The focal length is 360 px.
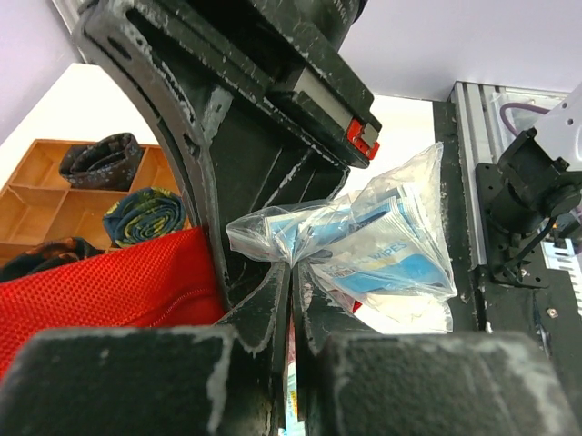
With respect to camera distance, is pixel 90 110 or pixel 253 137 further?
pixel 90 110

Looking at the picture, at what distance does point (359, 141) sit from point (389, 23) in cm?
56.9

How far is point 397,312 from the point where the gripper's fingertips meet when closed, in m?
0.052

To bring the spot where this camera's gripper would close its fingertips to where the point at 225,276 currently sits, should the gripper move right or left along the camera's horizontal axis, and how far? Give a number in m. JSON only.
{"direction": "left", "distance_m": 0.026}

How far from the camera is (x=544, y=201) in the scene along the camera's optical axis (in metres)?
0.384

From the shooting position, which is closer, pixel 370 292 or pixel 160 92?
pixel 160 92

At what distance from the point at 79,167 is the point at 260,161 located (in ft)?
1.384

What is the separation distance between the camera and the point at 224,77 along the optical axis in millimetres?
103

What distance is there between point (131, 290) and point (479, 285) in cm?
44.2

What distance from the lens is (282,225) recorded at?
134mm

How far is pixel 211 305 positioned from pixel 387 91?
0.668 meters

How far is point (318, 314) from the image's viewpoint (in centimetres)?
8.6

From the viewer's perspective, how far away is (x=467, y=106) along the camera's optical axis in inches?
24.87

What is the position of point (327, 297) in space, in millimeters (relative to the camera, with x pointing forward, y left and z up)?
(98, -9, -22)

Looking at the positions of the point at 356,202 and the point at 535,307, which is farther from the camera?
the point at 535,307

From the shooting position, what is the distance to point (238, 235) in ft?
0.436

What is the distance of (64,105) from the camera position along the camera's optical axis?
624 millimetres

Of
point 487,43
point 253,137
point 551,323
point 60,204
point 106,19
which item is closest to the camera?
point 106,19

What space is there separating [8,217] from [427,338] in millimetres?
586

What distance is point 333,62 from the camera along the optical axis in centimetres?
11.3

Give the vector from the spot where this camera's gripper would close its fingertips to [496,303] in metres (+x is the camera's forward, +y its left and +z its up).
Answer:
(0.278, -0.245, -0.086)

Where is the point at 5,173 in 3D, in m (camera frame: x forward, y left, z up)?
(0.538, 0.447, 0.067)

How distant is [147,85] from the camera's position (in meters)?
0.103

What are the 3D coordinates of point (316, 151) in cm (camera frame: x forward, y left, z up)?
(13.3, -0.7, 2.5)

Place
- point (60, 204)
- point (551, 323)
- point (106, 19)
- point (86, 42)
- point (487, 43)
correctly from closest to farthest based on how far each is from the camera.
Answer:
point (106, 19), point (86, 42), point (551, 323), point (60, 204), point (487, 43)

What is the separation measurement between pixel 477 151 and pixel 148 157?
50.9cm

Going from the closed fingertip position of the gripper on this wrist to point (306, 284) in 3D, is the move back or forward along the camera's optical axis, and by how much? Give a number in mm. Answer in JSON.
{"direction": "back", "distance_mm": 41}
